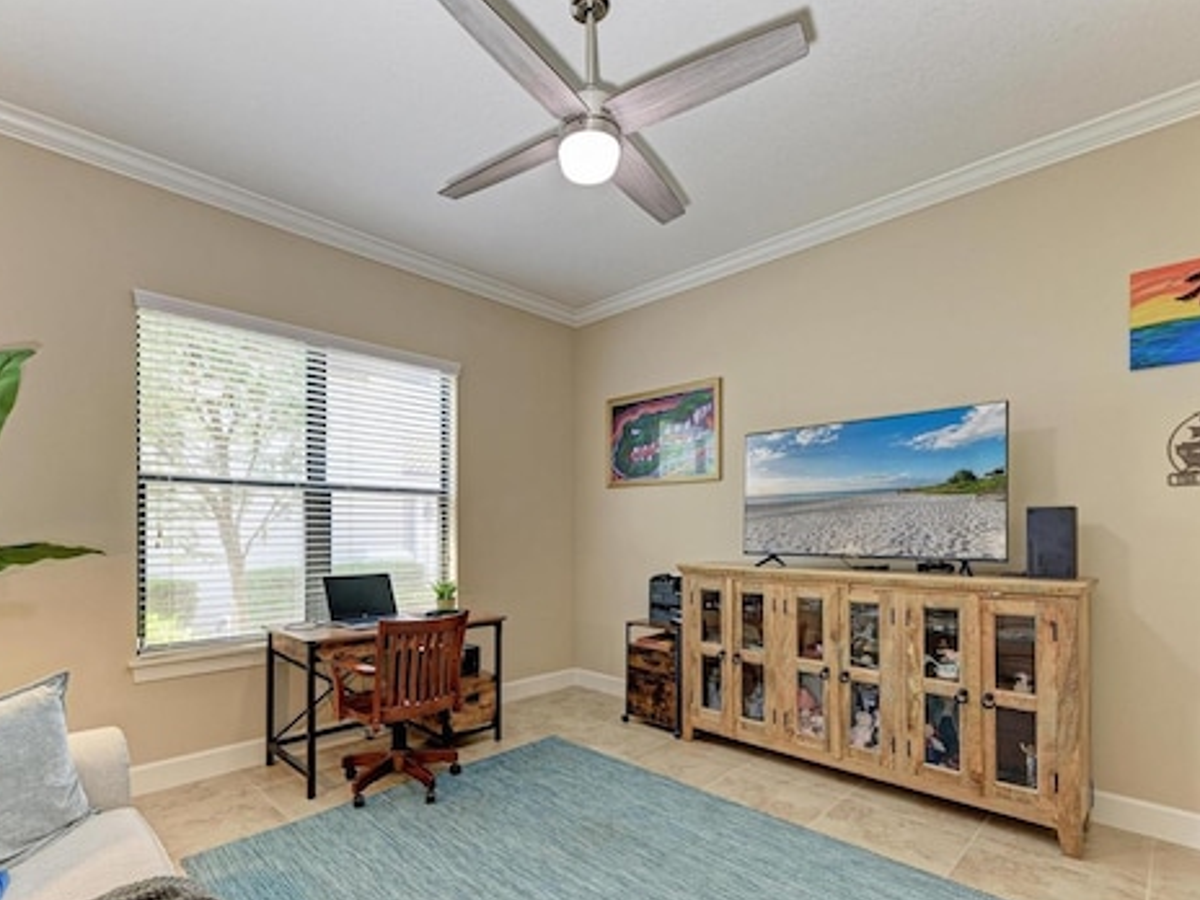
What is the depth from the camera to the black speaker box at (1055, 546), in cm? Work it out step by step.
Edge pixels: (1051, 505), (1051, 579)
Real span across the line of sight ≈ 29.5 cm
Apparent span = 579 − 505 = 74 px
Focal length ≈ 620 px
Distance = focal length × real span ÷ apparent span = 620 × 29.5 ÷ 74 = 247.2 cm
